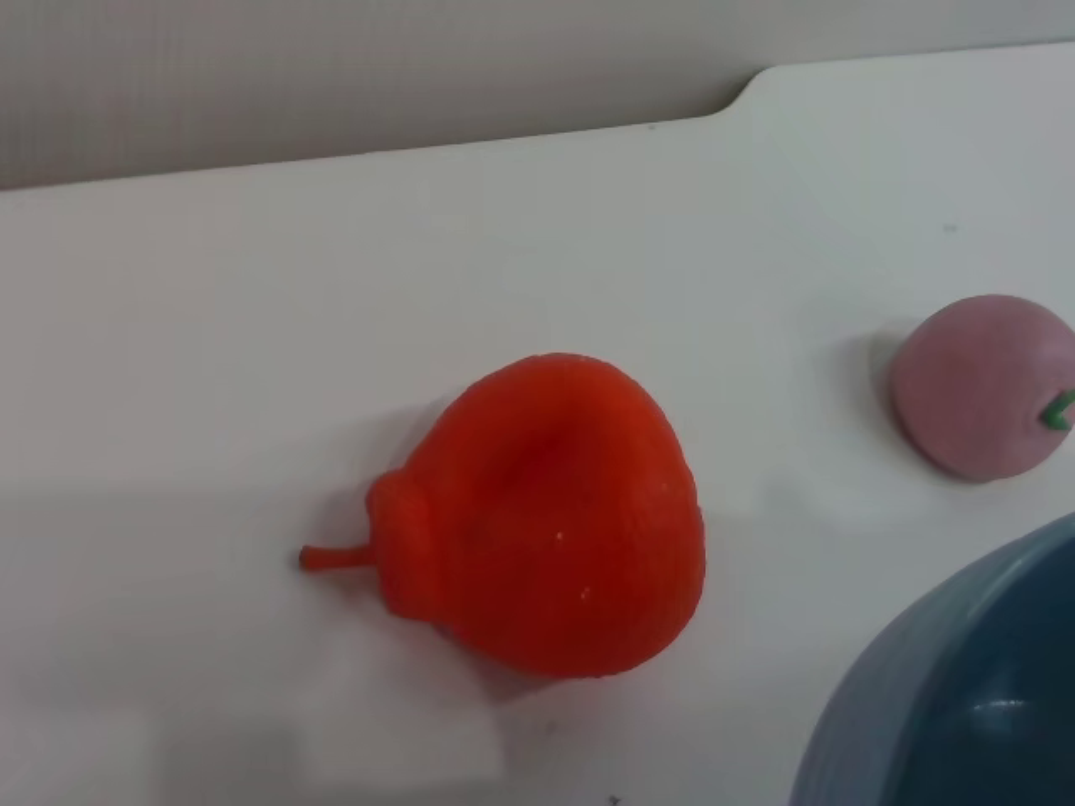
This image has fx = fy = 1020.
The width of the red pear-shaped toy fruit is 8.0 cm.
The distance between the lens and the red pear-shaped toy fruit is 23.9 cm.
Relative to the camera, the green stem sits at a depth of 35.1 cm.
